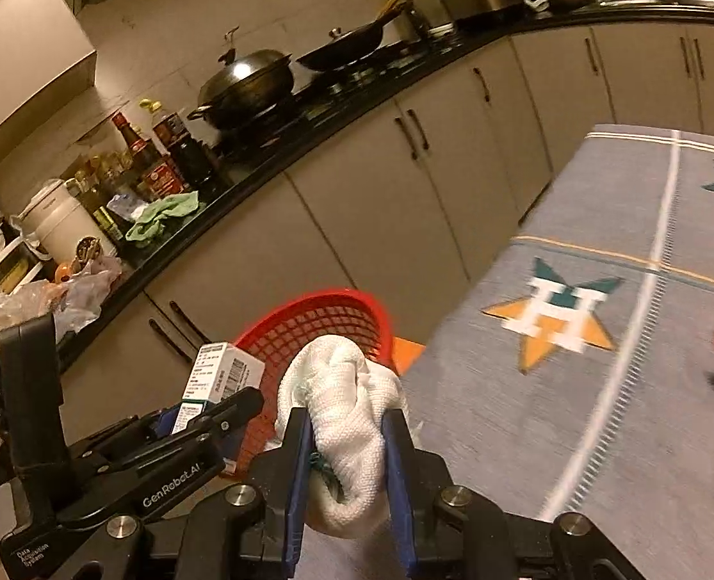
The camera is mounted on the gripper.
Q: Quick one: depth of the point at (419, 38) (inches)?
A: 57.8 in
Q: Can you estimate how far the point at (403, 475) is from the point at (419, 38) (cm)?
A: 182.8 cm
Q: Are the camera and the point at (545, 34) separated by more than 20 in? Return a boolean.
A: true
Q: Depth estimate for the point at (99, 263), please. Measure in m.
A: 0.658 m
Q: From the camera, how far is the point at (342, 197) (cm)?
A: 93.5 cm
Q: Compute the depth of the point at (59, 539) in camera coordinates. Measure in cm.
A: 10.1 cm
